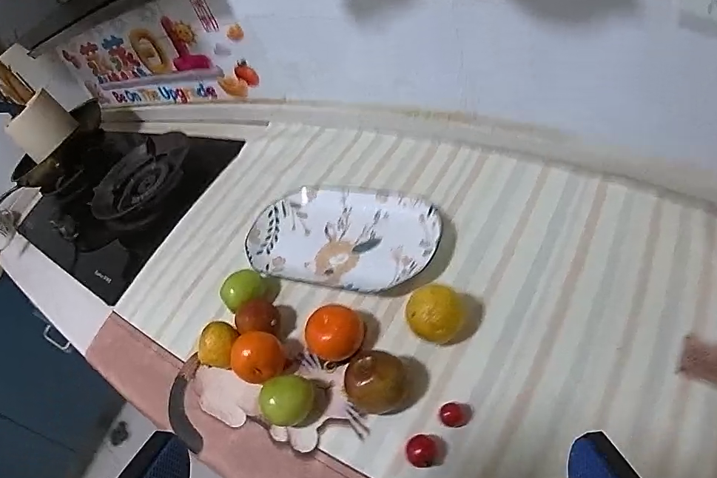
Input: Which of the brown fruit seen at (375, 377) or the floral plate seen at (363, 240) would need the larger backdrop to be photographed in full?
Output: The floral plate
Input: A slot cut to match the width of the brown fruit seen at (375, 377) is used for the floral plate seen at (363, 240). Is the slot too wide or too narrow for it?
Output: Too narrow
